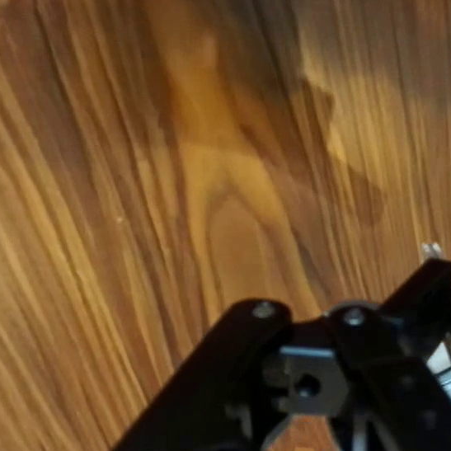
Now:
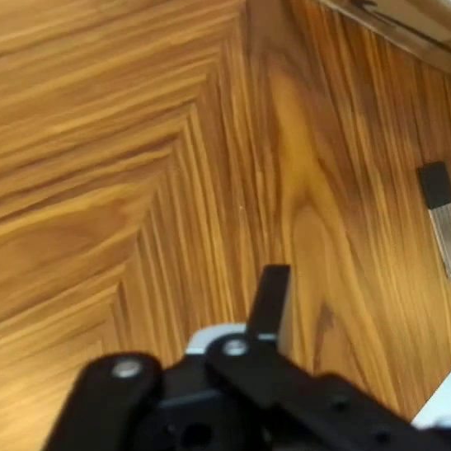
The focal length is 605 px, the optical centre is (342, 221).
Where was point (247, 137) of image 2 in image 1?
[113, 106]
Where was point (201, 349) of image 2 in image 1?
on the gripper
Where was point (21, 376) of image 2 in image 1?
out of view
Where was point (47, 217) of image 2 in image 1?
out of view
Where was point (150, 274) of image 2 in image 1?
out of view
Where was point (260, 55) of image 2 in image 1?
out of view
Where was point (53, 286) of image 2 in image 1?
out of view
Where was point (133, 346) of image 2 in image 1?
out of view
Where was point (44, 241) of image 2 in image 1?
out of view
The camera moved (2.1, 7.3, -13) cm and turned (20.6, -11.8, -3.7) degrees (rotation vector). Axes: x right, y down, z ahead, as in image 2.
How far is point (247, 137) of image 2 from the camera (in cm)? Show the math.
Match in image 1: (113, 106)
Lens distortion: small
Without the rotation = (113, 106) rotated by (-20.6, 11.8, 3.7) degrees = (249, 317)
Shift in y = 317 - 137 = 180 px
Pixels from centre = 317 - 221 = 96 px
Depth = (focal length · move down - pixels from centre · move ahead) / shift = (605 · 7.3 - 96 · (-13)) / 180 = (4416.5 - (-1248)) / 180 = 5664.5 / 180 = 31.5 cm
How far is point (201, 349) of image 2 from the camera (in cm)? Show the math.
Match in image 1: it moves with the camera, so can't triangulate
Depth ≈ 11.7 cm
